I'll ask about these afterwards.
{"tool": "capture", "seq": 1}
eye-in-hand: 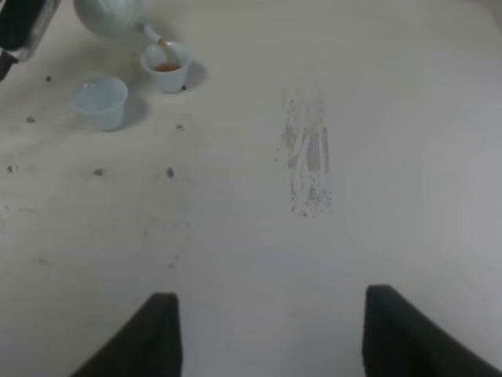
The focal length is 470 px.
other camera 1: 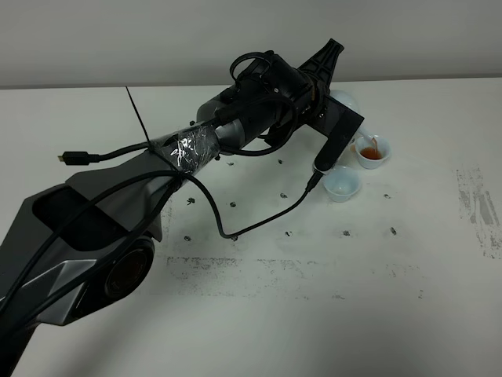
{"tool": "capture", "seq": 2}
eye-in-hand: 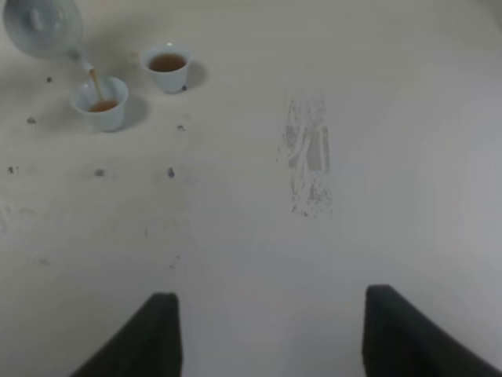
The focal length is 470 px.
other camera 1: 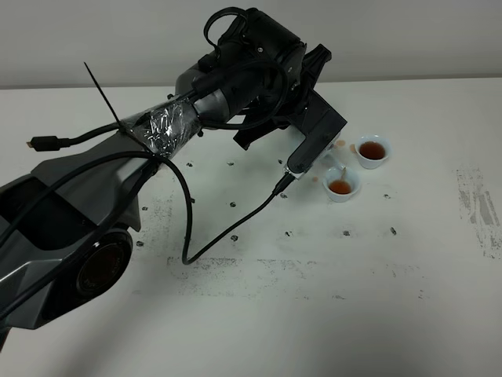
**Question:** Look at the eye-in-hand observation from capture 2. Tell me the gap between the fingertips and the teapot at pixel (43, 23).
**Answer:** 43.3 centimetres

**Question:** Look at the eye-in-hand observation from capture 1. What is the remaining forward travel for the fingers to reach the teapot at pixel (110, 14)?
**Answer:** 40.5 centimetres

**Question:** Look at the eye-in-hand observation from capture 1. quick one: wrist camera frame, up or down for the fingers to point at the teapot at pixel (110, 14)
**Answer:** up

